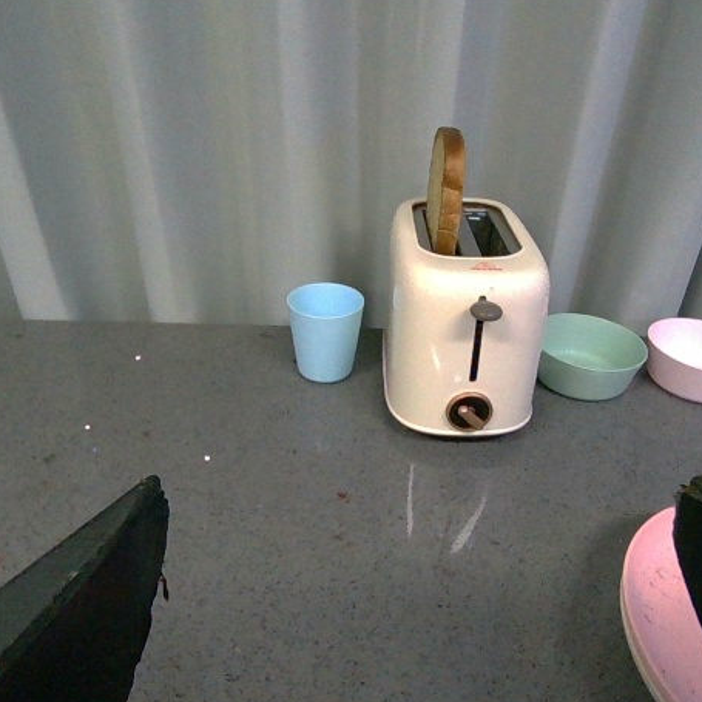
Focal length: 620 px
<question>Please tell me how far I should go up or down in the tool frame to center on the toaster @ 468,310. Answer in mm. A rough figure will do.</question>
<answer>It's 130 millimeters down.</answer>
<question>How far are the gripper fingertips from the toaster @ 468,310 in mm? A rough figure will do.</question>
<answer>I'd put it at 389 millimeters.</answer>
